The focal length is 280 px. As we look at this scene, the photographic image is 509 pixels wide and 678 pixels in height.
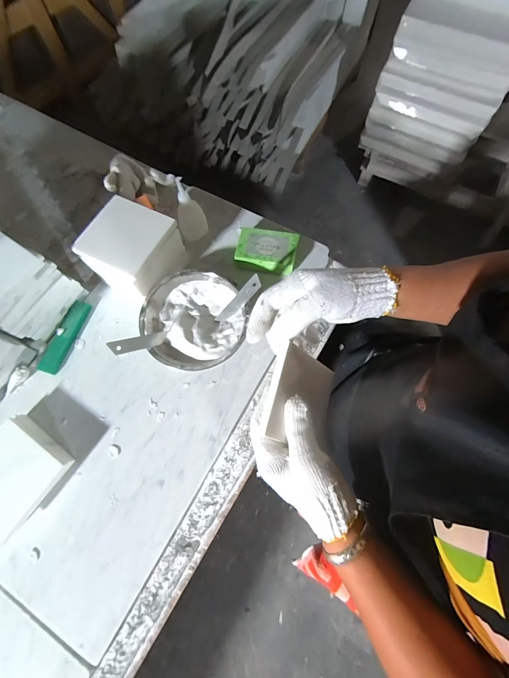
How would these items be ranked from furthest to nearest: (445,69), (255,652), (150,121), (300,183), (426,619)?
(300,183) > (150,121) > (445,69) > (255,652) > (426,619)

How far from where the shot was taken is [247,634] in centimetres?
89.3

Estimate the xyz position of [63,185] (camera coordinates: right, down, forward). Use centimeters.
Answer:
(-35.8, -28.8, 51.8)

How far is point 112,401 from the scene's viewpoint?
1.264 feet

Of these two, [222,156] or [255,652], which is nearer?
[255,652]

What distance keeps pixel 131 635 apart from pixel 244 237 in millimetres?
525

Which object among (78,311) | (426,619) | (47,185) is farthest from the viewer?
(47,185)

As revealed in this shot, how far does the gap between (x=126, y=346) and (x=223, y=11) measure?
2235 millimetres

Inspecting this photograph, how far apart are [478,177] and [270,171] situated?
1.181m

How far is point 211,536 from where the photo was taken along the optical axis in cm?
34.9

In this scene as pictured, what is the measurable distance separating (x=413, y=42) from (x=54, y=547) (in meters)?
1.774

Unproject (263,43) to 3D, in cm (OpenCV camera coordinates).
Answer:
(3.7, -122.0, 113.8)

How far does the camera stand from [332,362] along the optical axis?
1.762 feet

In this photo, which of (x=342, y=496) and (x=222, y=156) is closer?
(x=342, y=496)

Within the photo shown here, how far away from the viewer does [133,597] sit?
31.9cm

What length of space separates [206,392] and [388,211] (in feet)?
5.109

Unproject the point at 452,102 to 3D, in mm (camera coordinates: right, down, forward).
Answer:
(775, -929, 1081)

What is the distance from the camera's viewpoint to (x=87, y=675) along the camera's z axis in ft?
0.969

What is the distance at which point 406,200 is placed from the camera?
1.463 m

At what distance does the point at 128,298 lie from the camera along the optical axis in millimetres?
435

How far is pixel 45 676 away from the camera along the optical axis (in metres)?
0.290

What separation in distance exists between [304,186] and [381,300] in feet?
4.976

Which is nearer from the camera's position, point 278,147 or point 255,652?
point 255,652
